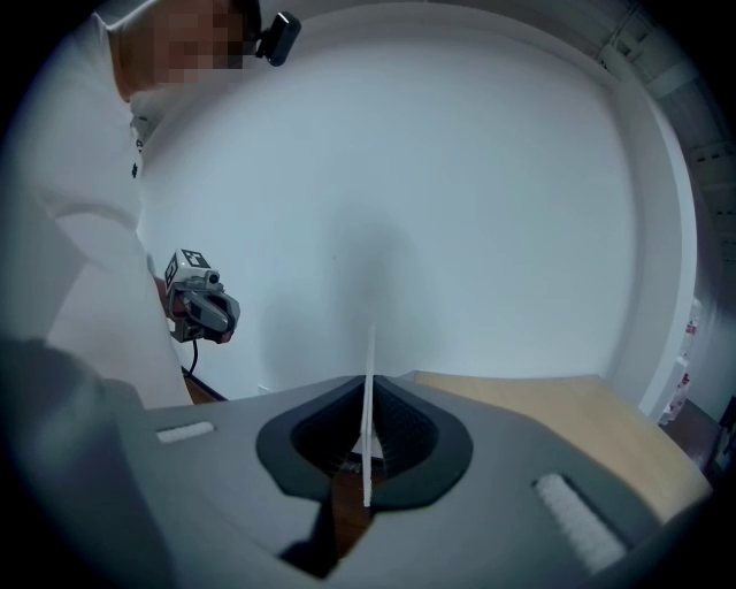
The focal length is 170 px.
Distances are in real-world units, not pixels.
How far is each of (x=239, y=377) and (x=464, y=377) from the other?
3.991 ft

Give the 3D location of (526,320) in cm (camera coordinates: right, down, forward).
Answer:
(53.3, 9.6, 47.0)

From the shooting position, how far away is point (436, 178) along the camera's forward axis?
48.7 cm

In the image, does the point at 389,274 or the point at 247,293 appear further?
the point at 247,293

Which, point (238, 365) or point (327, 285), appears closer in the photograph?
point (327, 285)

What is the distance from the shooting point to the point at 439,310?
1.782 ft

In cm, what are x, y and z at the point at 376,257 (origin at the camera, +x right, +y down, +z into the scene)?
(2.4, -11.8, 57.4)

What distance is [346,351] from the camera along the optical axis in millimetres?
648

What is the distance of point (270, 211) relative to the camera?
665 millimetres

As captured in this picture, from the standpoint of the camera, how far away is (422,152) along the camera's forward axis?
0.481 metres

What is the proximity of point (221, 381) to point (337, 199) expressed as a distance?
1.425m

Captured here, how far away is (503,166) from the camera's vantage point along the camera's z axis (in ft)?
1.373

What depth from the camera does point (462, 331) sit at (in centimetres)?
53.2

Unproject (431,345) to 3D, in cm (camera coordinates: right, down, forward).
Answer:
(21.4, 18.4, 56.4)

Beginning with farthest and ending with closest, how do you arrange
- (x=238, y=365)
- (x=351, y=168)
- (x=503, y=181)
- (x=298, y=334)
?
(x=238, y=365)
(x=298, y=334)
(x=351, y=168)
(x=503, y=181)

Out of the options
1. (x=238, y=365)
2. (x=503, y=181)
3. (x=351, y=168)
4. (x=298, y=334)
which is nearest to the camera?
(x=503, y=181)

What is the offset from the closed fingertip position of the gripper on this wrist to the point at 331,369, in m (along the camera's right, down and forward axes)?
(-0.150, 0.270, 0.573)

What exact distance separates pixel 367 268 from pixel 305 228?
0.297m

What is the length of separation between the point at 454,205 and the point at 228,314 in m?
0.653

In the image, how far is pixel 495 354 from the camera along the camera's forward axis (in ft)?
1.677

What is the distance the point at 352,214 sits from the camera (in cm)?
57.5

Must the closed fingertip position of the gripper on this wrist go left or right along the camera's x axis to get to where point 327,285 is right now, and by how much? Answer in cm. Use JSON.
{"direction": "left", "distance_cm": 15.1}

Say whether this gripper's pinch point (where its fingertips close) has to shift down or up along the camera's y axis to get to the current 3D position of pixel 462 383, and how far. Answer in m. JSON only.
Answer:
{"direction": "down", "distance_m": 0.267}

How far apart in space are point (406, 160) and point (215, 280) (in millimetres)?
649

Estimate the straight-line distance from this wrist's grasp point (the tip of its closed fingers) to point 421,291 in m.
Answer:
0.481

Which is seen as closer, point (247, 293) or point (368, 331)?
point (368, 331)

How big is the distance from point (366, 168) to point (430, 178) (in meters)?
0.226
